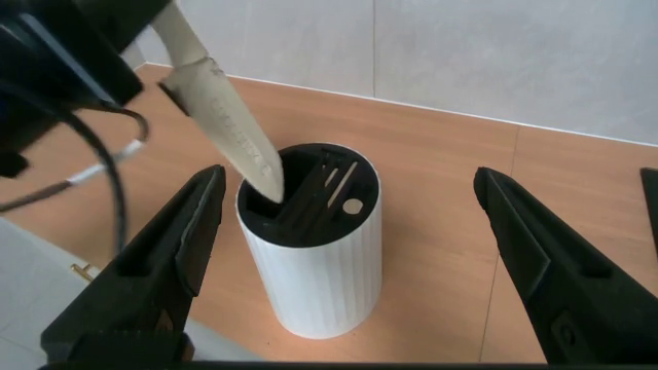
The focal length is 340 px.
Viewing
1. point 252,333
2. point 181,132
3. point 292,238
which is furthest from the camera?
point 181,132

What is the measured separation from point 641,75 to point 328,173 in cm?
56.0

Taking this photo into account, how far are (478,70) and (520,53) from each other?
0.249 ft

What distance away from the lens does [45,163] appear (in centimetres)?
85.3

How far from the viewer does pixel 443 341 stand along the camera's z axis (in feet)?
1.378

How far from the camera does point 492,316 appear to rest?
437 millimetres

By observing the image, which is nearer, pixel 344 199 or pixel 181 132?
pixel 344 199

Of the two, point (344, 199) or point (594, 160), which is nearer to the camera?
point (344, 199)

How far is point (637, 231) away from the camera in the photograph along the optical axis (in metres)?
0.509

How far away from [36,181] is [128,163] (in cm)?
22.6

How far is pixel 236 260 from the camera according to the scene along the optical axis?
21.48 inches

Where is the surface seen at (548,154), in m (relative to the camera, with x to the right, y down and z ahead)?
(0.423, -0.060, 0.636)

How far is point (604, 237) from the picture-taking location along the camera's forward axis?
50.6cm

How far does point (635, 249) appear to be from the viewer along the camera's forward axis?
48.8 centimetres

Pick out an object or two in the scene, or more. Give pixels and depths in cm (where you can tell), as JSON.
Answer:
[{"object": "holder", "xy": [320, 278], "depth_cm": 33.9}, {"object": "knife", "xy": [231, 122]}]

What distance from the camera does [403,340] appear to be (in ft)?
1.398

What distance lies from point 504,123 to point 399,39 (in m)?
0.278

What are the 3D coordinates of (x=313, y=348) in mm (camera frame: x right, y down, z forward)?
(-19, 210, 432)
